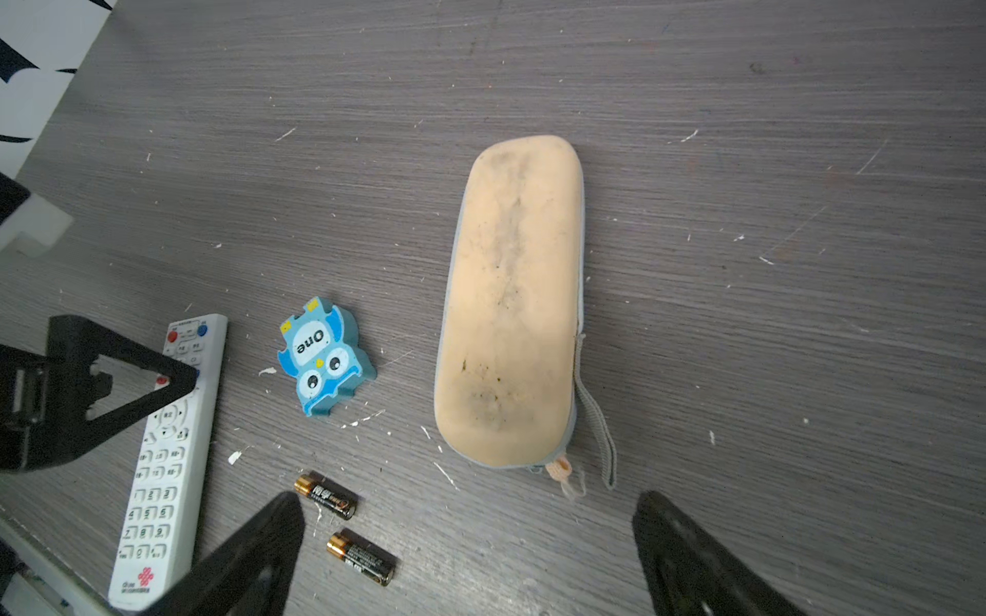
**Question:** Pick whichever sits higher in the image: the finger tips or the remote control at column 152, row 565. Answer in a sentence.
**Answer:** The finger tips are higher in the image.

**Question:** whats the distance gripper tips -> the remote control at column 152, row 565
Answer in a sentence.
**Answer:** The distance from the fingertips to the remote control at column 152, row 565 is 26.9 cm.

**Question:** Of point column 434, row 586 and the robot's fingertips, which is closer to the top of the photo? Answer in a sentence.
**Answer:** The robot's fingertips are closer to the top edge than point column 434, row 586.

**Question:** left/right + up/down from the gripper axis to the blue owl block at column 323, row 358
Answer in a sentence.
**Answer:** The in-plane displacement from the gripper axis to the blue owl block at column 323, row 358 amounts to 9.6 cm to the left and 4.3 cm down.

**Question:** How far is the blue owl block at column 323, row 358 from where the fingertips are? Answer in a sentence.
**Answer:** Distance from the claw tips to the blue owl block at column 323, row 358 is estimated at 17.0 cm.

